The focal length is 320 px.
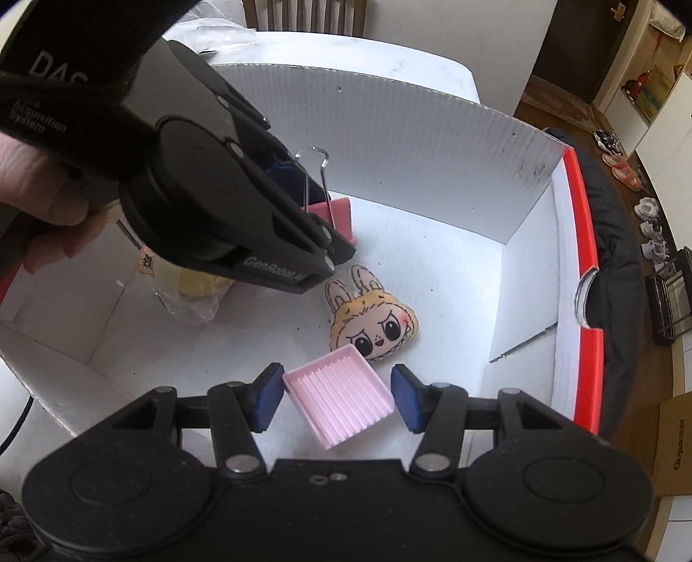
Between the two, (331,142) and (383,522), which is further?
(331,142)

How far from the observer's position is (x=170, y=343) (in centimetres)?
17.8

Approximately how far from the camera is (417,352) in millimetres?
188

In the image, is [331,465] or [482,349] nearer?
[331,465]

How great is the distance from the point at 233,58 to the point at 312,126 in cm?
31.9

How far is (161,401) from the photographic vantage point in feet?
0.252

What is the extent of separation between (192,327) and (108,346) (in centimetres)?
6.9

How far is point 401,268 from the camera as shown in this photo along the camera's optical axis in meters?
0.206

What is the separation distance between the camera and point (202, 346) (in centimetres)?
17.9

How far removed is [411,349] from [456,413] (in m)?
0.112

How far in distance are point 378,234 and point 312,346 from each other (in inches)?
3.49

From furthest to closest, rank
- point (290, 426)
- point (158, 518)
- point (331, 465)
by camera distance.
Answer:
point (290, 426), point (331, 465), point (158, 518)

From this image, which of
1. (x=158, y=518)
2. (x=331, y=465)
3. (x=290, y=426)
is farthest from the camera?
(x=290, y=426)

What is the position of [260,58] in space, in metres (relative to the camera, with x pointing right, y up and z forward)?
(-0.116, 0.327, 0.333)

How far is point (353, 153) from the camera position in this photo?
19.3 cm

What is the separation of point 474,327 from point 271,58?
1.333 ft

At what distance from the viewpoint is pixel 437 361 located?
7.34 inches

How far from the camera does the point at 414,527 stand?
0.132 feet

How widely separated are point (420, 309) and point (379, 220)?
70 millimetres

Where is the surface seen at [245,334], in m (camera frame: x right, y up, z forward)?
(-0.060, -0.023, 0.183)

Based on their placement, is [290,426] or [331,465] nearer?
[331,465]

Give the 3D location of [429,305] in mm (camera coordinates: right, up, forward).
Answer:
(54, -5, 198)

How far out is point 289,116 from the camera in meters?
0.179
